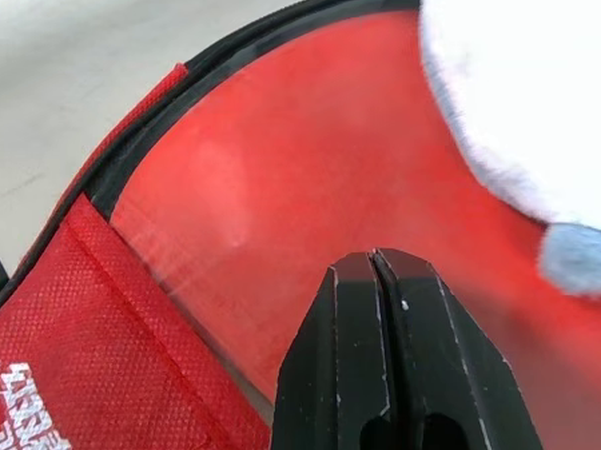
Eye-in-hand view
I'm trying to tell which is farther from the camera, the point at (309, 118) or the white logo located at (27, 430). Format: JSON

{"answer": "point at (309, 118)"}

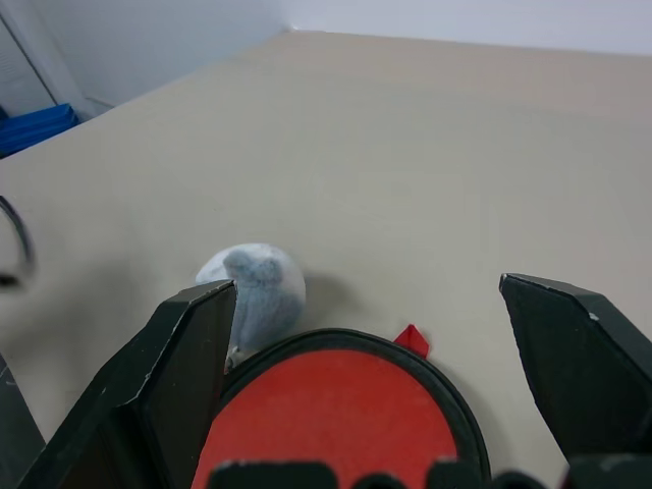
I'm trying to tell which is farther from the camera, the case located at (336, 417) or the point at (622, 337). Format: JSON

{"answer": "case located at (336, 417)"}

